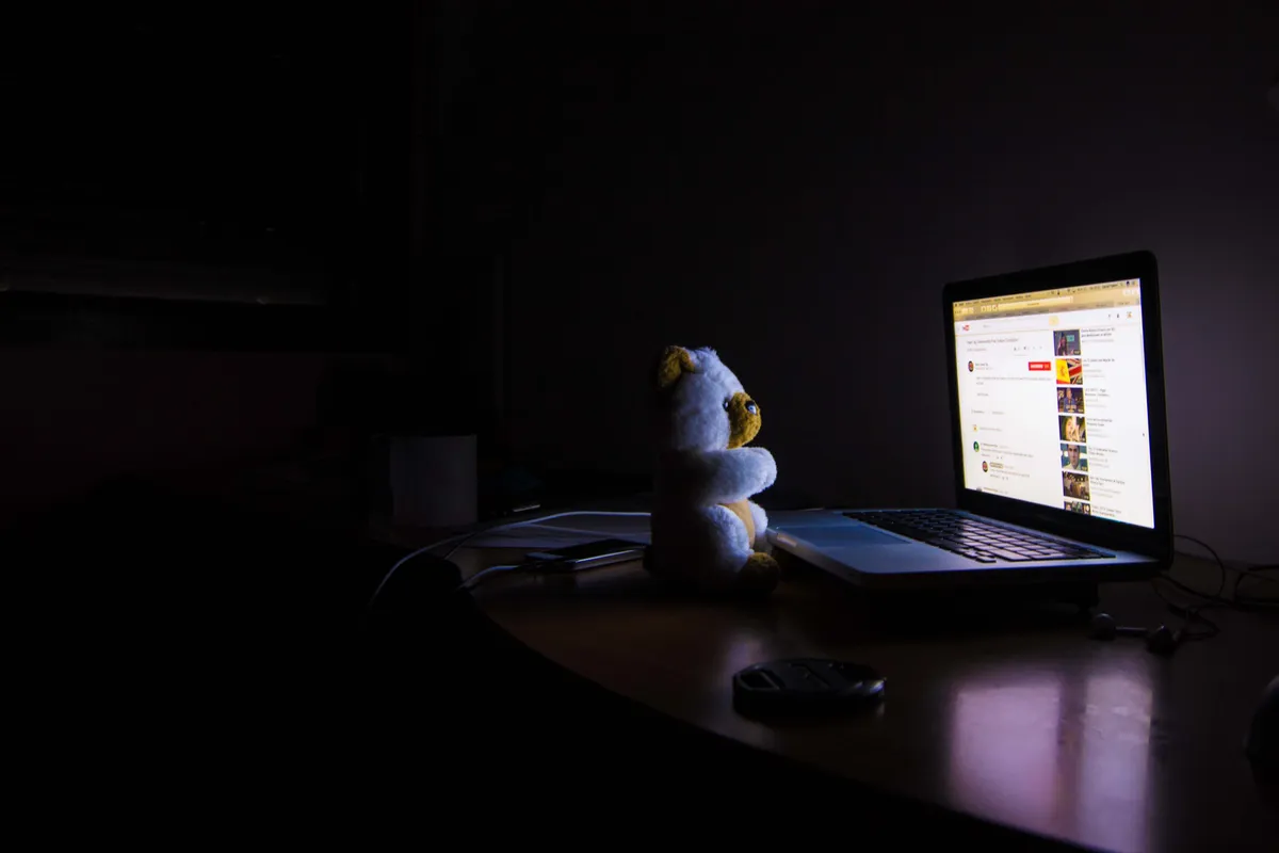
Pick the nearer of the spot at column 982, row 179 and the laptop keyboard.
the laptop keyboard
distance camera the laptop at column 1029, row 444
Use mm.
approx. 1034 mm
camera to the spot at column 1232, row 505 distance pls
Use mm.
approx. 1060 mm
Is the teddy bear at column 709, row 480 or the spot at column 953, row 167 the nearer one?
the teddy bear at column 709, row 480
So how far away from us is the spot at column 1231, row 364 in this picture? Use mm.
approx. 1053 mm
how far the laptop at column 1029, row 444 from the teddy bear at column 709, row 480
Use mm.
approx. 267 mm
